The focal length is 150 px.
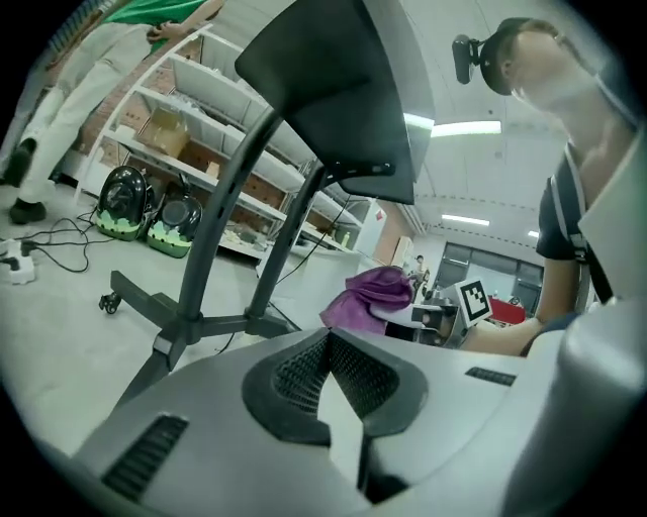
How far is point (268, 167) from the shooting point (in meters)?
1.369

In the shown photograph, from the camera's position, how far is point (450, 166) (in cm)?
224.2

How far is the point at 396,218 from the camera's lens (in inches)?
158.23

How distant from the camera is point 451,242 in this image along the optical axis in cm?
469.5

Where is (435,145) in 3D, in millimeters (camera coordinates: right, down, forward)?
(1920, -1937, 2009)

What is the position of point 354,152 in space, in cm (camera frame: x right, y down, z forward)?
(6.6, -24.0, 31.5)

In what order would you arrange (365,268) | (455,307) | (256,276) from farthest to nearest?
(256,276) > (365,268) > (455,307)

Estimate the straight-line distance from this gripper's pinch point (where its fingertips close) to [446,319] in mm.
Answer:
182

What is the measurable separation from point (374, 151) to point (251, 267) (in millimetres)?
1449

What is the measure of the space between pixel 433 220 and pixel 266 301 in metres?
5.658

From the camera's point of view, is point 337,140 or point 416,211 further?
point 416,211

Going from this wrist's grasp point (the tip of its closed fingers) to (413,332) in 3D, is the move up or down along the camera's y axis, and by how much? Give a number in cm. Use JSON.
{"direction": "down", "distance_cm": 6.4}

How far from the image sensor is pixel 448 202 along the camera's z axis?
10.318 ft

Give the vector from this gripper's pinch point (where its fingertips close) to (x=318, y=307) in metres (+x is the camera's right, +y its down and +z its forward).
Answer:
(-0.036, 0.157, 0.495)

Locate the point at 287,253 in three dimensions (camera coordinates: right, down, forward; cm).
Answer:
(-10.8, -0.5, 42.7)

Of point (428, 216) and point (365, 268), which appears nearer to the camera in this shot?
point (365, 268)

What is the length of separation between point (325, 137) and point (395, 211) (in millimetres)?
4195

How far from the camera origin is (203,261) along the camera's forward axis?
24.9 cm

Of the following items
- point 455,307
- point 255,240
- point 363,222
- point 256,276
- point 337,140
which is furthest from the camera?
point 363,222

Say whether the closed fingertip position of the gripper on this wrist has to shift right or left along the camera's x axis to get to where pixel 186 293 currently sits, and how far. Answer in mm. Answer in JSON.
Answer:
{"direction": "left", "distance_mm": 284}

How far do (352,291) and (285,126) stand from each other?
169.1 cm

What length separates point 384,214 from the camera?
8.306 feet

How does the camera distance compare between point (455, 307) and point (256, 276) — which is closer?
point (455, 307)

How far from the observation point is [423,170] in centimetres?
272.3

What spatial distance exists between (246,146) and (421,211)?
524.9cm

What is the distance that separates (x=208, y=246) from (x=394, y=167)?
1.376 feet

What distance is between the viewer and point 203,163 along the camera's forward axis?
1.268 meters
